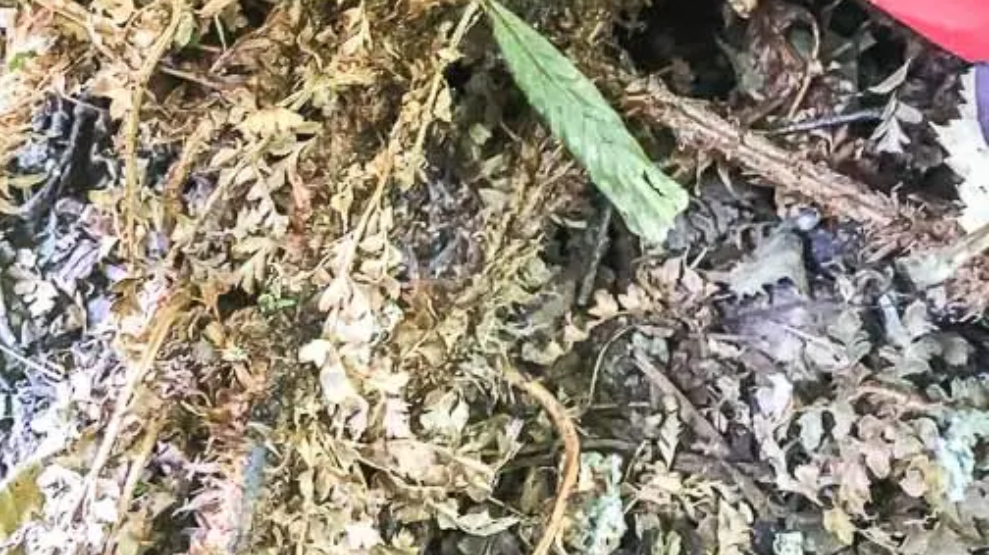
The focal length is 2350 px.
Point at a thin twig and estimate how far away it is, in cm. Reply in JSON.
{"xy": [778, 163], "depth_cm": 48.0}
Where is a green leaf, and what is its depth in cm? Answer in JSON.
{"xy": [587, 128], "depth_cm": 46.2}
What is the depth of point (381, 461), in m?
0.457
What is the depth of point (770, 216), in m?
0.499
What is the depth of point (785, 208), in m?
0.496
